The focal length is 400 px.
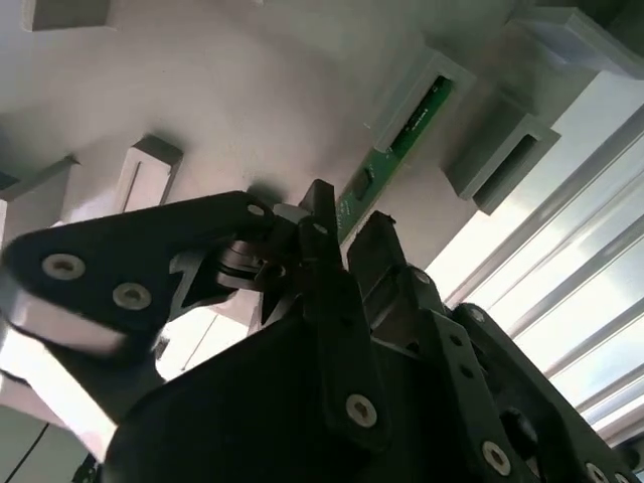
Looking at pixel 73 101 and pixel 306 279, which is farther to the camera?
pixel 73 101

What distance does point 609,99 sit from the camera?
0.490 ft

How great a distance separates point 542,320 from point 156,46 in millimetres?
219

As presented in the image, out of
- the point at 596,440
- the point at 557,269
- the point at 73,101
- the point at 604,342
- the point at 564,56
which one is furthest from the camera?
the point at 604,342

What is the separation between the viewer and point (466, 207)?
17.0cm

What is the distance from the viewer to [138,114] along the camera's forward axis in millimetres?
157

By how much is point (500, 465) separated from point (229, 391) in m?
0.05

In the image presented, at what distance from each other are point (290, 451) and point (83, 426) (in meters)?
0.03

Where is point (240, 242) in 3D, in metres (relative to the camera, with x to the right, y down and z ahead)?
(-0.021, 0.001, 0.104)

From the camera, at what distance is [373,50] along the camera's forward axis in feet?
0.46

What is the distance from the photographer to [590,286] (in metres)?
0.19

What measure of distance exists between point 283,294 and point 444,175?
0.09 metres

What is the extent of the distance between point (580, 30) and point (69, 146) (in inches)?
7.28

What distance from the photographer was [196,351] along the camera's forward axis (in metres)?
0.24

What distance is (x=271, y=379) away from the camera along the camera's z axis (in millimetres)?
71

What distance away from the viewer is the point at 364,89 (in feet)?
0.48

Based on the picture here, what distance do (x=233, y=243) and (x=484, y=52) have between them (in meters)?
0.11

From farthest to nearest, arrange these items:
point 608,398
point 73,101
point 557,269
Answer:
point 608,398, point 557,269, point 73,101

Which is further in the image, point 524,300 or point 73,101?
point 524,300

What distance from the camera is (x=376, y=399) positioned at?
0.227 ft

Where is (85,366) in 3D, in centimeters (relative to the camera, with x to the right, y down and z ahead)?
(-3.9, 2.1, 6.6)

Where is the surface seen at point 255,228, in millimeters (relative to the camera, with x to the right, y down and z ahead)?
(-18, -3, 109)

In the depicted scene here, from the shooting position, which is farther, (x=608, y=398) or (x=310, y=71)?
(x=608, y=398)
